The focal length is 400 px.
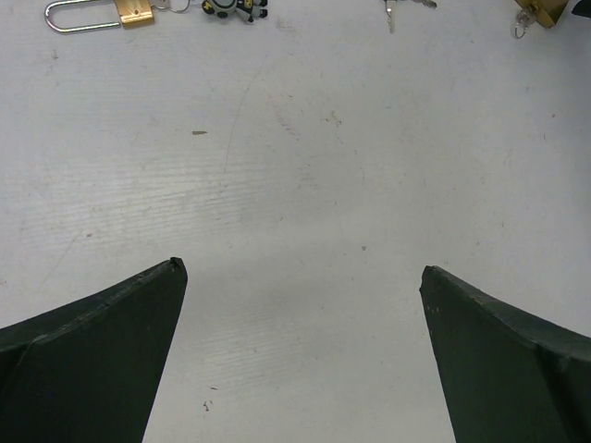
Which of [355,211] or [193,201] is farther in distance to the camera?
[355,211]

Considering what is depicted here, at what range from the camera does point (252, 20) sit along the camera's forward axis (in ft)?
1.210

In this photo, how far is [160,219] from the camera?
34.5cm

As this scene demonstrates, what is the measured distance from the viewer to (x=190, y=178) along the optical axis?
13.86 inches

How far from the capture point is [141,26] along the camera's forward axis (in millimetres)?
346

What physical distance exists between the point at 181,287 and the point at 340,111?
280 mm

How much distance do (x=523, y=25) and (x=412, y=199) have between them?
247 millimetres

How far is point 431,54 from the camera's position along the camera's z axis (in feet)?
1.350

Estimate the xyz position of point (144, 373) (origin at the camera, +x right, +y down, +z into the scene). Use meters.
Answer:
(-0.045, 0.045, 0.120)

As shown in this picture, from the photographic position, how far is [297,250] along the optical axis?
0.372 m

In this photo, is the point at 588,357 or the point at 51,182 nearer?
the point at 588,357

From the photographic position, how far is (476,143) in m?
0.421

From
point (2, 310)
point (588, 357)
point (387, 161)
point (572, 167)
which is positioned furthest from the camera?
point (572, 167)

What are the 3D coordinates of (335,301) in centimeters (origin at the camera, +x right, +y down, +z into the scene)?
(3.8, 7.7, 38.0)

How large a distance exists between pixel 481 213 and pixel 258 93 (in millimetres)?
262

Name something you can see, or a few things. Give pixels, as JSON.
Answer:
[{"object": "key fob", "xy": [230, 6]}, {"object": "long-shackled brass lock", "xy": [133, 11]}]

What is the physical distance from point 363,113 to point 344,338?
0.220 metres

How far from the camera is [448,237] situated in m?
0.410
